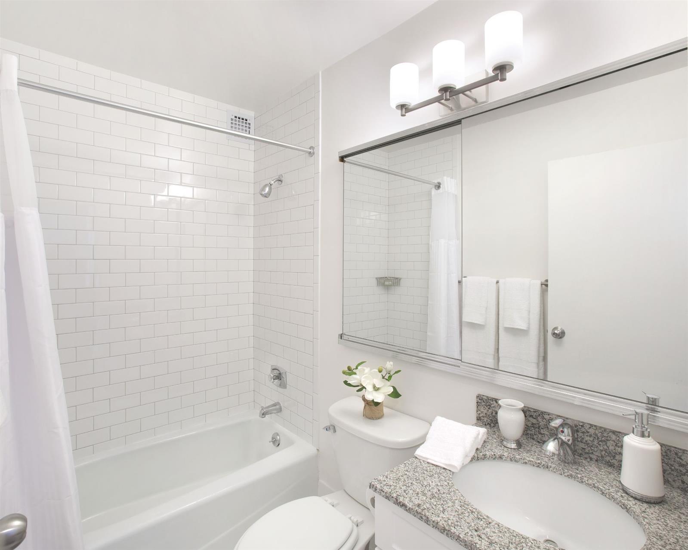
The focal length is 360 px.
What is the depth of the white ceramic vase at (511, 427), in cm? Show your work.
Opposite edges: (511, 399), (511, 448)
Physical span ≈ 16.0 cm
Span in the image = 448 - 399 = 49 px
Distance = focal length × physical span / span in the image = 360 × 16.0 / 49 = 117.6 cm
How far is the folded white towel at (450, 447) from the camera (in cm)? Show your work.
Opposite edges: (430, 427), (480, 446)
Physical span ≈ 17.4 cm
Span in the image = √((480 - 430)² + (446 - 427)²) = 53 px
Distance = focal length × physical span / span in the image = 360 × 17.4 / 53 = 118.2 cm
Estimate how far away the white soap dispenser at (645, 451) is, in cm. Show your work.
Opposite edges: (635, 410), (644, 501)
Physical span ≈ 22.7 cm
Span in the image = √((644 - 635)² + (501 - 410)²) = 91 px
Distance = focal length × physical span / span in the image = 360 × 22.7 / 91 = 89.8 cm
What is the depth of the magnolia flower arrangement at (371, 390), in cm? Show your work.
Opposite edges: (341, 371), (401, 371)
Physical span ≈ 25.6 cm
Span in the image = 401 - 341 = 60 px
Distance = focal length × physical span / span in the image = 360 × 25.6 / 60 = 153.6 cm
